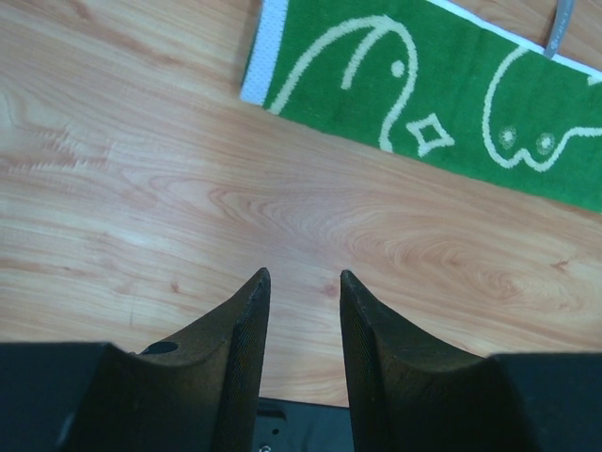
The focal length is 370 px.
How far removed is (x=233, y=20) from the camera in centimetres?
25.2

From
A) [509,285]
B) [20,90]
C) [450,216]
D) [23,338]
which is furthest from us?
[509,285]

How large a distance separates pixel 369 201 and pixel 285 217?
0.074m

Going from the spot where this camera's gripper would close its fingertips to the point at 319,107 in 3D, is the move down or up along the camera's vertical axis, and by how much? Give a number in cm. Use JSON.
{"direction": "up", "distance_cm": 11.0}

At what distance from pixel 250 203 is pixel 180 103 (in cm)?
8.8

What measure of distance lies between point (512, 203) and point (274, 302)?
248 millimetres

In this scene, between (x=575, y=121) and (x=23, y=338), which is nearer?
(x=23, y=338)

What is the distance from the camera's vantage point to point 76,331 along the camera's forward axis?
0.278m

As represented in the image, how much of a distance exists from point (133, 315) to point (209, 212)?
0.334ft

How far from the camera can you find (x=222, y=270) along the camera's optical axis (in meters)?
0.296

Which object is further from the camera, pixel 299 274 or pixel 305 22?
pixel 299 274

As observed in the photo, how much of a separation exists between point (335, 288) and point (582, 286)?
0.984 feet

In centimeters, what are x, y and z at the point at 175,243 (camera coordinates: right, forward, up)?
(-10.1, 28.1, -1.1)

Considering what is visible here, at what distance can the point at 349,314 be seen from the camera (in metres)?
0.112

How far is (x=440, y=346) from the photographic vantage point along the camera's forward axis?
0.076m

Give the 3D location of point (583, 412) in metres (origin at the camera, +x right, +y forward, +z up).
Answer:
(0.023, 0.030, -0.015)

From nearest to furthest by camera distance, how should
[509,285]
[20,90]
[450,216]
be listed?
[20,90] → [450,216] → [509,285]

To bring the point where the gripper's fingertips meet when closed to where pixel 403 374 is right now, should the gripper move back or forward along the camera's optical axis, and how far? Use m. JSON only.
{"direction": "back", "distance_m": 0.099}

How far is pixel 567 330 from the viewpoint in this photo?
424 mm

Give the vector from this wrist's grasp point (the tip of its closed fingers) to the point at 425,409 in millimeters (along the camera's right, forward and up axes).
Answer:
(18, -98, -5)

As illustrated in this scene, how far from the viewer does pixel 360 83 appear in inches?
11.02

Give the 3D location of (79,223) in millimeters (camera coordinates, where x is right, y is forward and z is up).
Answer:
(-163, 259, 4)

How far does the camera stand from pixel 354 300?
0.107 meters

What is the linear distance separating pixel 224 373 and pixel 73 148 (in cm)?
24.5

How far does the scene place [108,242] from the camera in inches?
10.55

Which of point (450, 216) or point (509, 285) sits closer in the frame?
point (450, 216)

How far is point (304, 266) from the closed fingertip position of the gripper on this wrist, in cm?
16.6
